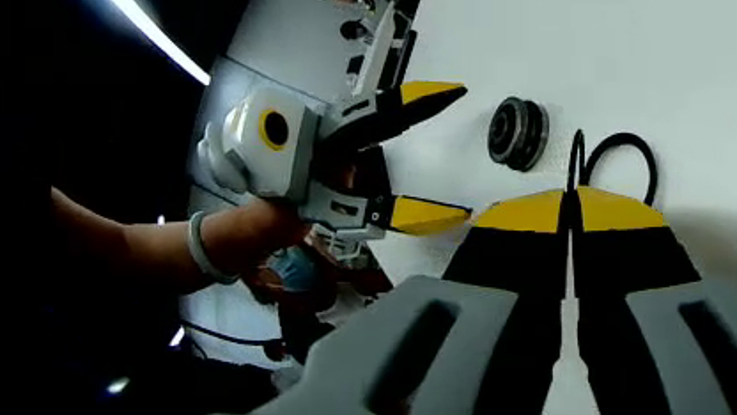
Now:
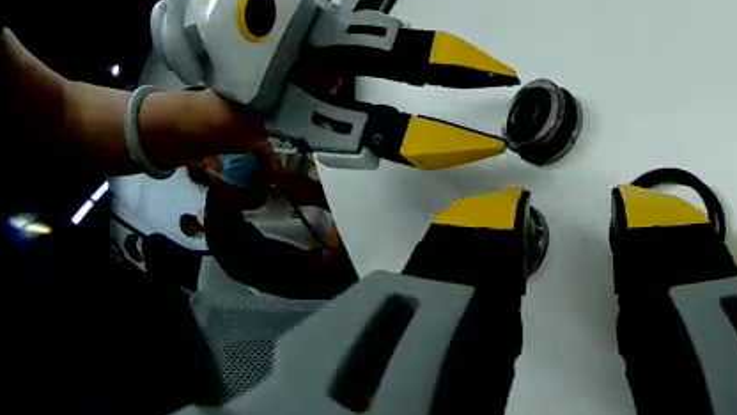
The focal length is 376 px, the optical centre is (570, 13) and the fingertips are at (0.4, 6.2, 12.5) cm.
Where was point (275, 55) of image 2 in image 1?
[296, 156]
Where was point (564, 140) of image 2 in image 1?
[536, 142]
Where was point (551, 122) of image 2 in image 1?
[518, 130]
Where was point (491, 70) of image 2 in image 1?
[445, 89]
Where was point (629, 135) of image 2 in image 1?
[583, 120]
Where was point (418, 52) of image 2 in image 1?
[395, 101]
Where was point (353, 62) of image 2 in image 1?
[352, 139]
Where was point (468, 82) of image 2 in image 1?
[435, 108]
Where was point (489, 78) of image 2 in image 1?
[446, 97]
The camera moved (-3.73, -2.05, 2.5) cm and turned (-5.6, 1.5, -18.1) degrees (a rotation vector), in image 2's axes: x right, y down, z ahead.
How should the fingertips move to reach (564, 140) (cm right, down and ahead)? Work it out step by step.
Match in image 1: (536, 142)
Lens distortion: small
Without the rotation = (536, 142) rotated by (5.6, -1.5, 18.1) degrees = (495, 85)
Disparity in x = 495 - 564 = -69 px
Pixels from centre = 495 - 570 = -75 px
Depth = (focal length * move right - pixels from centre * move ahead) / disparity = (376 * (-3.73) - (-75) * 2.5) / (-69) = (-1402.48 - (-187.5)) / (-69) = -1214.98 / (-69) = 17.6 cm
Right of the camera: about -0.3 cm
Down from the camera: about 6.2 cm
From the fingertips = (right, down, depth) - fingertips = (-0.3, 6.2, 17.6) - (0.4, 6.2, 12.5) = (-0.7, 0.0, 5.1) cm
Between the fingers? no
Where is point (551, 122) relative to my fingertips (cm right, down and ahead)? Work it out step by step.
Match in image 1: (518, 130)
Lens distortion: small
Without the rotation = (518, 130) rotated by (5.6, -1.5, 18.1) degrees = (482, 69)
Disparity in x = 482 - 551 = -69 px
Pixels from centre = 482 - 570 = -88 px
Depth = (focal length * move right - pixels from centre * move ahead) / disparity = (376 * (-3.73) - (-88) * 2.5) / (-69) = (-1402.48 - (-220)) / (-69) = -1182.48 / (-69) = 17.1 cm
Right of the camera = (x - centre x) * depth / focal length = (551 - 570) * 17.1 / 376 = -0.9 cm
Down from the camera = (y - centre y) * depth / focal length = (122 - 13) * 17.1 / 376 = 5.0 cm
From the fingertips = (right, down, depth) - fingertips = (-0.9, 5.0, 17.1) - (0.4, 6.2, 12.5) = (-1.3, -1.2, 4.6) cm
Between the fingers? no
